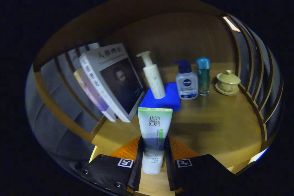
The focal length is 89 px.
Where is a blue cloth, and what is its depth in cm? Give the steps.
Location: (170, 99)
Opposite edges: (139, 105), (178, 95)
Size in pixels = √((178 - 139)² + (105 - 95)²) = 40 px
Real size ≈ 13.0 cm
Depth = focal length × real size / size in pixels = 89 × 13.0 / 40 = 28.9 cm
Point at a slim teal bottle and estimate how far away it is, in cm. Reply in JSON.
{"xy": [203, 76], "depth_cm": 21.1}
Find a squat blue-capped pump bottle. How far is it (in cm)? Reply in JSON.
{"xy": [187, 83], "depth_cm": 22.5}
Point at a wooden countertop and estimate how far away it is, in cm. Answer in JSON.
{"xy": [219, 130], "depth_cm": 15.8}
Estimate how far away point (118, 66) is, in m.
0.23
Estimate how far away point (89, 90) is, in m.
0.20
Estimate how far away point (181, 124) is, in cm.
21.3
